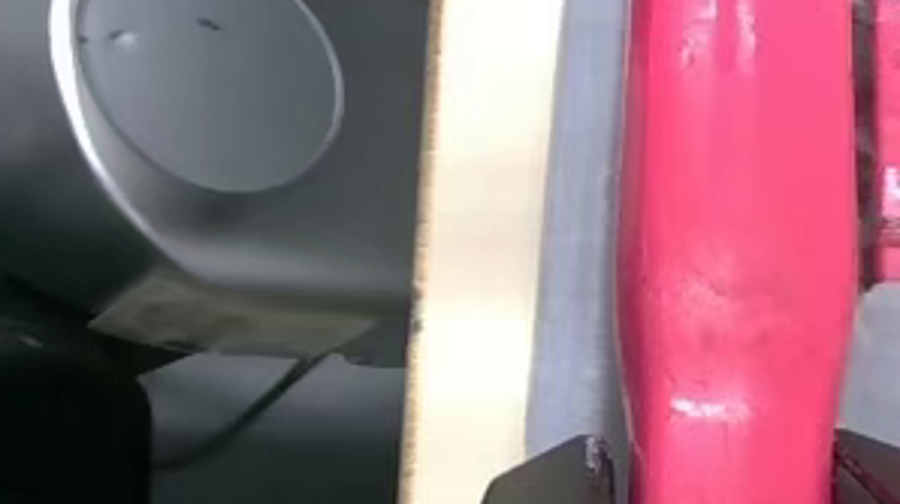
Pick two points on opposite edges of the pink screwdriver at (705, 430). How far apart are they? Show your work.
Actual size ≈ 1.6 cm
Edge pixels: (629, 430), (835, 430)
Size in pixels = 835 - 629 = 206 px
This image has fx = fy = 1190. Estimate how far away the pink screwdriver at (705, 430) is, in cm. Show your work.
Depth = focal length * actual size / size in pixels = 1190 * 1.6 / 206 = 9.2 cm
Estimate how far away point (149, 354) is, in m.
0.266
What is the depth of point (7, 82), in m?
0.222
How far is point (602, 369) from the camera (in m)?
0.127
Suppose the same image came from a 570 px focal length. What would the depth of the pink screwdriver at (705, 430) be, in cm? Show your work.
Depth = focal length * actual size / size in pixels = 570 * 1.6 / 206 = 4.4 cm
